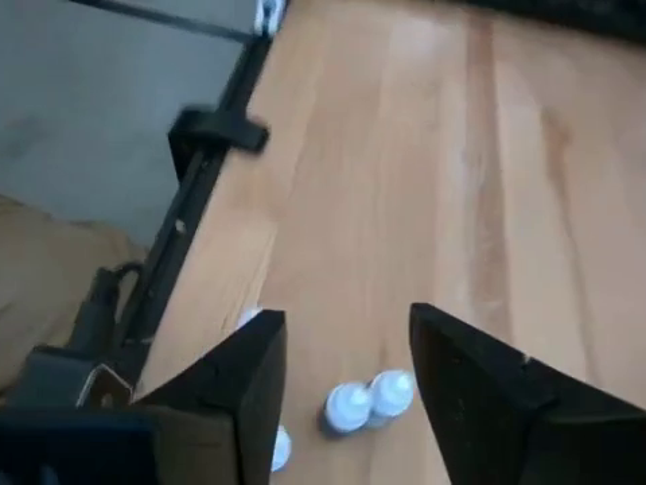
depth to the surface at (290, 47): 348 millimetres
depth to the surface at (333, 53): 353 millimetres
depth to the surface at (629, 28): 419 millimetres
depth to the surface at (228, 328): 220 millimetres
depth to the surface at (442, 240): 271 millimetres
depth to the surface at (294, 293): 236 millimetres
